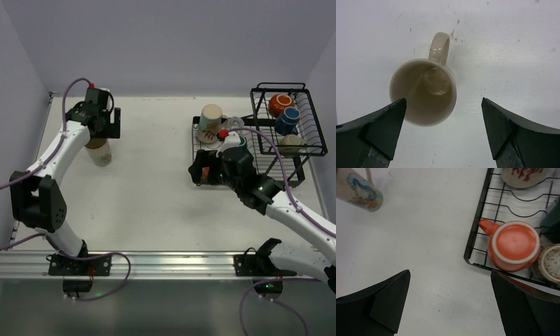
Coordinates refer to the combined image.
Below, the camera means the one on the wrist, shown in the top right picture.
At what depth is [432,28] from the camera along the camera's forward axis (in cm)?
29.5

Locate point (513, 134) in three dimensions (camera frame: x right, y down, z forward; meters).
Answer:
(0.039, 0.030, 0.083)

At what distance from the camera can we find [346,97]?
0.347 m

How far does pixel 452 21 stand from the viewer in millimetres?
289

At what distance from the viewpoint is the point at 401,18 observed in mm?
298

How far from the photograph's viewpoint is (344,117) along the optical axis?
35.9 cm

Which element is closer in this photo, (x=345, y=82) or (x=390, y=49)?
(x=390, y=49)

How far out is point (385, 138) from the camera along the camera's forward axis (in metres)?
0.097

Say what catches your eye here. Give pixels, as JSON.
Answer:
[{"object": "upright cream mug", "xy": [423, 91]}]

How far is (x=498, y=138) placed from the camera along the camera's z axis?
0.341 feet

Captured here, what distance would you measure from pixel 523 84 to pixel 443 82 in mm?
175

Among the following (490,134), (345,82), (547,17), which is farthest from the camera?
(345,82)

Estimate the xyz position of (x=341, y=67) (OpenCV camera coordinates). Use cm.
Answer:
(-26.9, -4.3, 33.4)

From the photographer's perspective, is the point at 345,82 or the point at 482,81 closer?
the point at 482,81

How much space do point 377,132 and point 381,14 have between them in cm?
30.2

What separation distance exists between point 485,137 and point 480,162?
69mm

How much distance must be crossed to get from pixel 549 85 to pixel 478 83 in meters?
0.152

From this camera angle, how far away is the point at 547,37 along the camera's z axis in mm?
275
